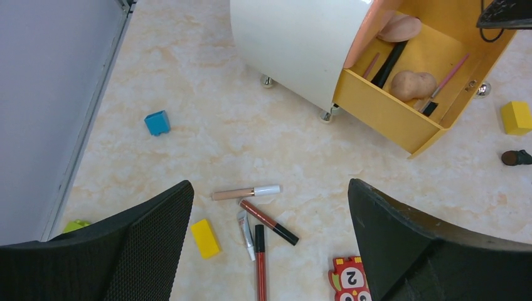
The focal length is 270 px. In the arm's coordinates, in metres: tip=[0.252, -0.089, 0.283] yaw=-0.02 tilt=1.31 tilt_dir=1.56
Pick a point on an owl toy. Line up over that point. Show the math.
Owl toy: pixel (349, 282)
Going straight down, the gripper lands at: (273, 242)
Error right in the image ≈ 0.098 m
Error up in the image ≈ -0.052 m
Image right, in the arm's axes = (cos(yaw), sin(yaw)) = (cos(-0.02), sin(-0.02)) = (1.000, -0.020)
Image up, in the arm's axes = (-sin(yaw), cos(yaw)) = (0.020, 1.000)
Move = error right × image right + error up × image up = 0.098 × (1.000, -0.020) + (-0.052) × (0.020, 1.000) = (0.097, -0.054) m
New position = tip + move = (0.252, -0.089) + (0.097, -0.054) = (0.349, -0.143) m
Distance to move = √(0.097² + (-0.054)²) = 0.111 m
Lined up already (within 0.02 m)? 0.111 ≥ 0.02, so no
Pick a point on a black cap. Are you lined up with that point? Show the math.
Black cap: pixel (286, 234)
Going straight down, the gripper lands at: (273, 242)
Error right in the image ≈ 0.018 m
Error up in the image ≈ 0.009 m
Image right, in the arm's axes = (cos(yaw), sin(yaw)) = (cos(-0.02), sin(-0.02)) = (1.000, -0.020)
Image up, in the arm's axes = (-sin(yaw), cos(yaw)) = (0.020, 1.000)
Move = error right × image right + error up × image up = 0.018 × (1.000, -0.020) + 0.009 × (0.020, 1.000) = (0.018, 0.009) m
New position = tip + move = (0.252, -0.089) + (0.018, 0.009) = (0.270, -0.080) m
Distance to move = √(0.018² + 0.009²) = 0.02012 m
Lined up (within 0.02 m)? 0.02012 ≥ 0.02, so no
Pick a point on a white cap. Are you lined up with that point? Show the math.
White cap: pixel (268, 190)
Going straight down, the gripper lands at: (273, 242)
Error right in the image ≈ -0.008 m
Error up in the image ≈ 0.074 m
Image right, in the arm's axes = (cos(yaw), sin(yaw)) = (cos(-0.02), sin(-0.02)) = (1.000, -0.020)
Image up, in the arm's axes = (-sin(yaw), cos(yaw)) = (0.020, 1.000)
Move = error right × image right + error up × image up = -0.008 × (1.000, -0.020) + 0.074 × (0.020, 1.000) = (-0.007, 0.074) m
New position = tip + move = (0.252, -0.089) + (-0.007, 0.074) = (0.245, -0.015) m
Distance to move = √((-0.007)² + 0.074²) = 0.074 m
Lined up (within 0.02 m)? 0.074 ≥ 0.02, so no
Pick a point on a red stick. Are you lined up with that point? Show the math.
Red stick: pixel (260, 269)
Going straight down, the gripper lands at: (273, 242)
Error right in the image ≈ -0.019 m
Error up in the image ≈ -0.037 m
Image right, in the arm's axes = (cos(yaw), sin(yaw)) = (cos(-0.02), sin(-0.02)) = (1.000, -0.020)
Image up, in the arm's axes = (-sin(yaw), cos(yaw)) = (0.020, 1.000)
Move = error right × image right + error up × image up = -0.019 × (1.000, -0.020) + (-0.037) × (0.020, 1.000) = (-0.020, -0.037) m
New position = tip + move = (0.252, -0.089) + (-0.020, -0.037) = (0.232, -0.126) m
Distance to move = √((-0.020)² + (-0.037)²) = 0.042 m
Lined up (within 0.02 m)? 0.042 ≥ 0.02, so no
